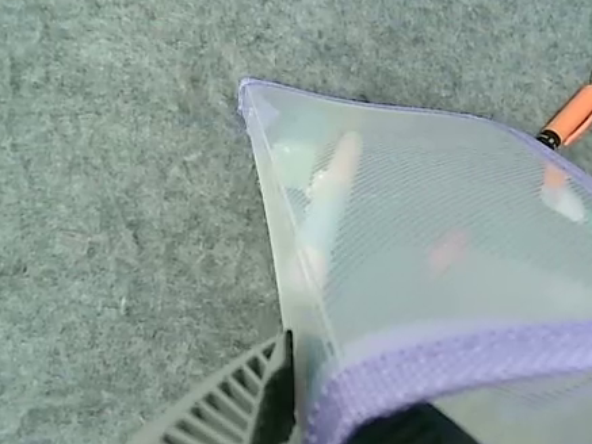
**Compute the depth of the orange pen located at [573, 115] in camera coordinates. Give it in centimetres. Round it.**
approximately 31 centimetres

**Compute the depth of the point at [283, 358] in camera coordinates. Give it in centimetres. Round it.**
approximately 12 centimetres

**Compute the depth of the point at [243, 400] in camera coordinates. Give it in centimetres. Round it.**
approximately 11 centimetres

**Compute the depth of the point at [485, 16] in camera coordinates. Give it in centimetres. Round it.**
approximately 32 centimetres

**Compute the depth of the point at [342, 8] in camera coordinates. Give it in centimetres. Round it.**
approximately 30 centimetres

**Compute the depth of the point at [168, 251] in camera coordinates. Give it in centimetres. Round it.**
approximately 27 centimetres

